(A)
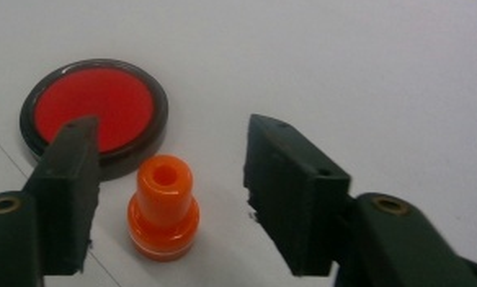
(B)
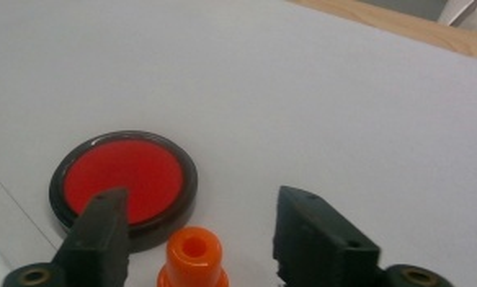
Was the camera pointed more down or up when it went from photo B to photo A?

down

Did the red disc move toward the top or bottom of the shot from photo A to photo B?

bottom

